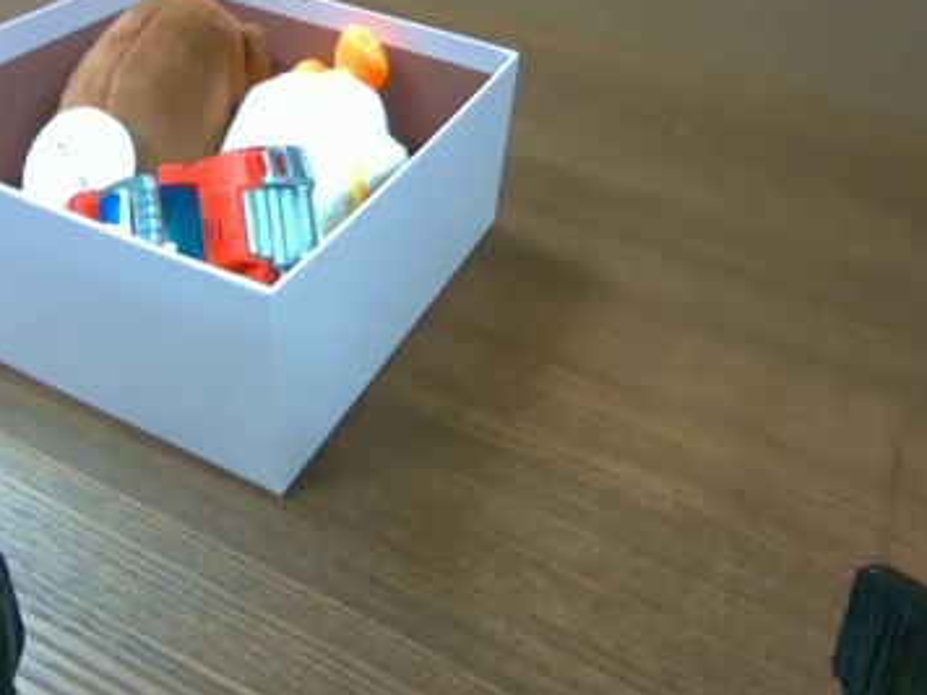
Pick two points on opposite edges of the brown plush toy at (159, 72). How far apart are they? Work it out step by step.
Actual size ≈ 6.2 cm
Edge pixels: (103, 34), (230, 120)
Size in the image = √((230 - 103)² + (120 - 34)²) = 153 px
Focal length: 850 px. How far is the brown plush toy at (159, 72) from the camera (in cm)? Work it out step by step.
Depth = focal length · actual size / size in the image = 850 · 6.2 / 153 = 34.4 cm
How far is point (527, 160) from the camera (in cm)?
47.7
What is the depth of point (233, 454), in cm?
28.2
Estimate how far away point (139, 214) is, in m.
0.261
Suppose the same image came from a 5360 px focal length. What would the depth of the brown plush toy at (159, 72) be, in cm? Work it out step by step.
Depth = focal length · actual size / size in the image = 5360 · 6.2 / 153 = 217.2 cm
